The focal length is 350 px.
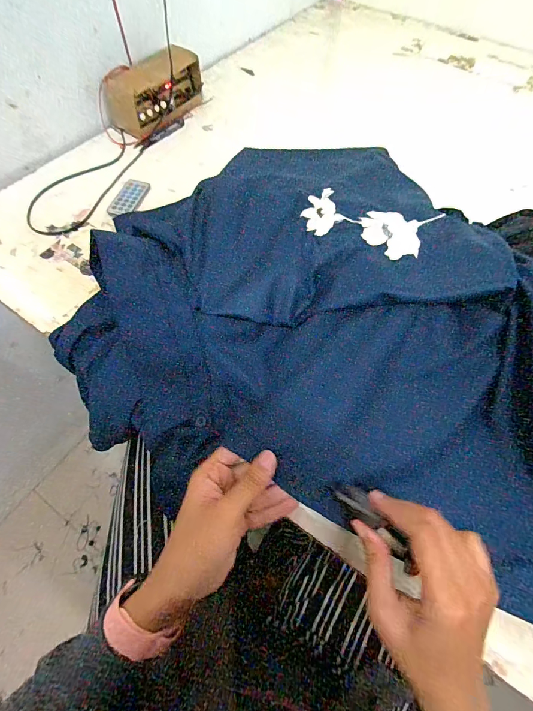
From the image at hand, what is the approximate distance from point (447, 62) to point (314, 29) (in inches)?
13.20

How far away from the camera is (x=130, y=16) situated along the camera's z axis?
0.595 metres

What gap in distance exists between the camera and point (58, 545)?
98.5 centimetres

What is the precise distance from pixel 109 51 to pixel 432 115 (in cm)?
63.7

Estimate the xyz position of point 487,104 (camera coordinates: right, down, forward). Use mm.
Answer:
(479, -545, 755)

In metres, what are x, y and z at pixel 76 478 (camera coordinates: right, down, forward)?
(-0.565, 0.364, 1.034)

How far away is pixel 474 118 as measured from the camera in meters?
0.736

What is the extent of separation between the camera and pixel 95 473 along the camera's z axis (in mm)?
1046

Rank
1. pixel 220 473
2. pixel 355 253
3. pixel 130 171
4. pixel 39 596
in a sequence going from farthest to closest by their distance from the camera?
1. pixel 39 596
2. pixel 130 171
3. pixel 355 253
4. pixel 220 473

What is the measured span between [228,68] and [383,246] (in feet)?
2.185

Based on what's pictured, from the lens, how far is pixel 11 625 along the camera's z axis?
3.030 ft

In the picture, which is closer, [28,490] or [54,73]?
[54,73]

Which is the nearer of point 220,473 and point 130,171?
point 220,473

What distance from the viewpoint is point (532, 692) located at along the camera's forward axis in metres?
0.294

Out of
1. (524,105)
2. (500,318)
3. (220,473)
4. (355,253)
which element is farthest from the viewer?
(524,105)

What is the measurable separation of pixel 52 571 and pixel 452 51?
1.689m

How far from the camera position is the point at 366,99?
76.6 centimetres

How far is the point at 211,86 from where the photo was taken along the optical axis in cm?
72.3

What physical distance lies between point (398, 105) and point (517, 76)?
0.296m

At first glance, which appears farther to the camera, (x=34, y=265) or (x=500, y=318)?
(x=34, y=265)

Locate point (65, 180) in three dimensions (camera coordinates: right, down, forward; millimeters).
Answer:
(-336, -293, 582)

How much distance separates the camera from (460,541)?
253 millimetres

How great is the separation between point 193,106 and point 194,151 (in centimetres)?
12.0
